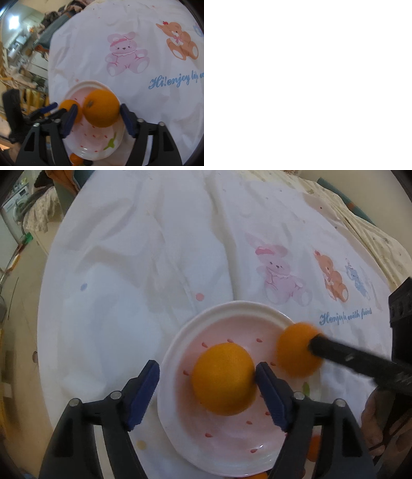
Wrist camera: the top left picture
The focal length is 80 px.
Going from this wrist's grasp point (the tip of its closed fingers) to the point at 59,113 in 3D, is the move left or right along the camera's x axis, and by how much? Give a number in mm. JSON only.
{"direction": "left", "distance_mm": 81}

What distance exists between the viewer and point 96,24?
0.878ft

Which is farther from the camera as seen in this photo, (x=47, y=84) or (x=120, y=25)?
(x=47, y=84)

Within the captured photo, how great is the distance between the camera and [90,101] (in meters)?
0.119

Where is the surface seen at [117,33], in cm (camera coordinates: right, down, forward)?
(6.0, -16.3, 20.6)

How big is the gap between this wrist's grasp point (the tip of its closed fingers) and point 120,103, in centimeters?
4.4

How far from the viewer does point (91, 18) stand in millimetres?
321

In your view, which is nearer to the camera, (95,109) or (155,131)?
(155,131)

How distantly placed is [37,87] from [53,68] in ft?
6.716

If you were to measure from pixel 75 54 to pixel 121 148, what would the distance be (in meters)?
0.334

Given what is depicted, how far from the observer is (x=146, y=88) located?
0.397 ft

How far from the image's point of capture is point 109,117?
11.1 cm

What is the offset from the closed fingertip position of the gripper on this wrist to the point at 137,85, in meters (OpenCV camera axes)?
(0.071, -0.035, 0.006)

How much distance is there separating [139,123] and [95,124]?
0.245 feet

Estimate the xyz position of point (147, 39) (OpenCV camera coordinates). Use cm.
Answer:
(11.8, -11.1, 14.1)

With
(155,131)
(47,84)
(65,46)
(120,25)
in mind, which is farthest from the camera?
(47,84)

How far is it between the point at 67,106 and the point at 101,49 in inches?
7.19

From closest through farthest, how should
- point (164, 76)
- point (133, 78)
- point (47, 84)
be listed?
1. point (164, 76)
2. point (133, 78)
3. point (47, 84)

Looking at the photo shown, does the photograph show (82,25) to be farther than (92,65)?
Yes

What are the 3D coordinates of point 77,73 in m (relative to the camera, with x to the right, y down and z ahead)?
(-0.069, -0.036, 0.247)

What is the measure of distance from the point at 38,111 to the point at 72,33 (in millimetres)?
419

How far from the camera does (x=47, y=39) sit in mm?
317

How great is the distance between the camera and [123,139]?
4.58 inches

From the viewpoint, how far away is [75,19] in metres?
0.385

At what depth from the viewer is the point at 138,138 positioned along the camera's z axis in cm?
5.1

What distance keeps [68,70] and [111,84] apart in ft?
0.629

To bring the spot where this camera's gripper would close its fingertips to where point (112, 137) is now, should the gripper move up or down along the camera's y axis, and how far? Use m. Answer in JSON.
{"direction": "down", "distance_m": 0.066}
